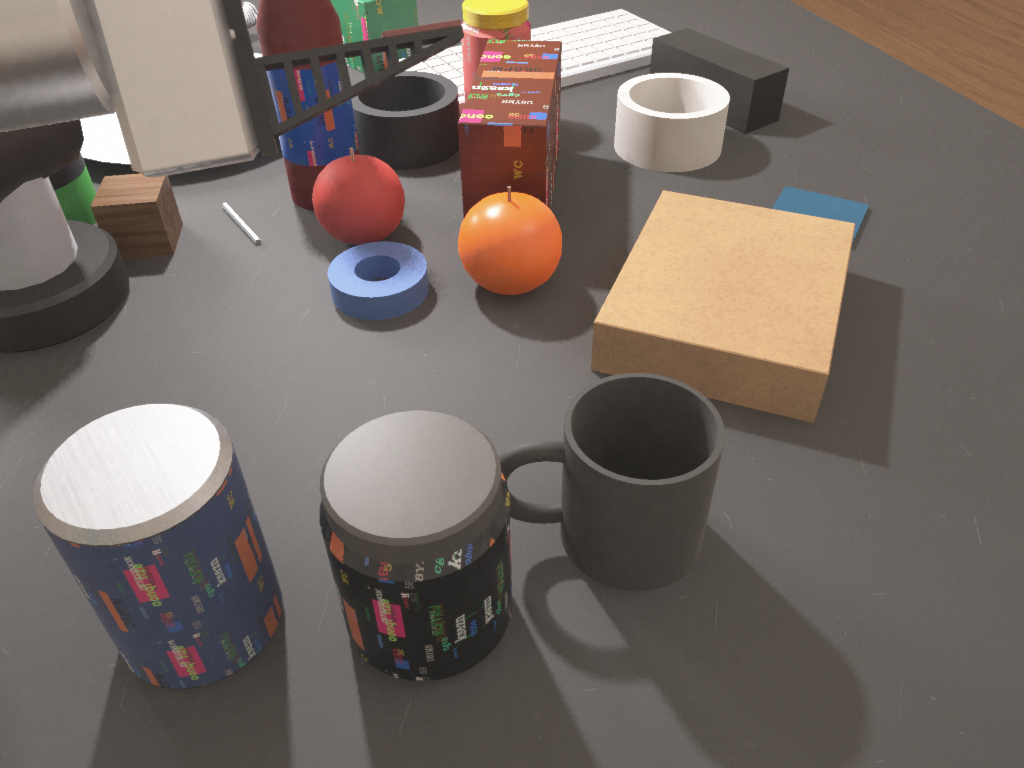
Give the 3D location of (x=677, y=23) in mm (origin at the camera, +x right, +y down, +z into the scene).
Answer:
(194, -424, 994)

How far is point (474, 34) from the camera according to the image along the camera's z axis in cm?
71.2

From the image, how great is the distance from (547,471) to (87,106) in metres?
0.28

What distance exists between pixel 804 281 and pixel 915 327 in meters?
0.09

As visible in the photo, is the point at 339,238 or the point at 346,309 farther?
the point at 339,238

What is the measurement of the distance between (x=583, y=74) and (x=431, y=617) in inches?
26.44

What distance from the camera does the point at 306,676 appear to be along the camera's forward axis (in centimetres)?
37.9

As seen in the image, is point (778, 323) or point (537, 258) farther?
point (537, 258)

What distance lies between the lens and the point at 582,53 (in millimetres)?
889

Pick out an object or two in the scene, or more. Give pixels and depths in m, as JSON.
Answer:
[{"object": "cube", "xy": [138, 215], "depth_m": 0.613}]

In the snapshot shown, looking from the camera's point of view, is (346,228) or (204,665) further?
(346,228)

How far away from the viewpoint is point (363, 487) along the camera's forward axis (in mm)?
330

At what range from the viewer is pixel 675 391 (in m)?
0.41

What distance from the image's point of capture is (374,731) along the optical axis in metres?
0.36

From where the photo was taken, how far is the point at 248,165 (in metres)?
0.74

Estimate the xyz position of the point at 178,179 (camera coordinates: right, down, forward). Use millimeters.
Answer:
(-287, -176, 727)

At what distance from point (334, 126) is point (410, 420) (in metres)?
0.37

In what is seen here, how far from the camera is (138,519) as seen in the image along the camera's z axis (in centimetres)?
30.6
